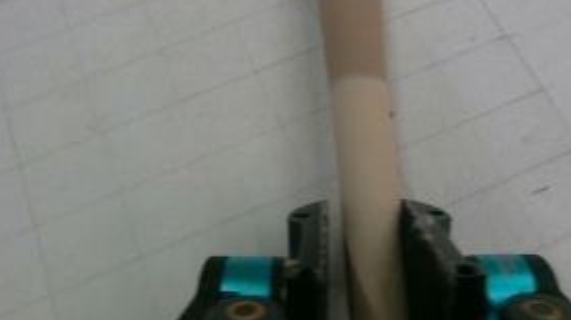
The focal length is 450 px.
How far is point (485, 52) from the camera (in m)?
0.13
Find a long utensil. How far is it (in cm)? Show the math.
Location: (358, 111)
Endpoints: (344, 226), (398, 221)
Span in pixels = sqrt((398 - 344)**2 + (226 - 221)**2) = 54 px
True span ~ 1.1 cm
Depth = focal length * true span / span in pixels = 450 * 1.1 / 54 = 9.2 cm
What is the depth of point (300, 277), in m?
0.07
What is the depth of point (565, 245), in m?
0.11
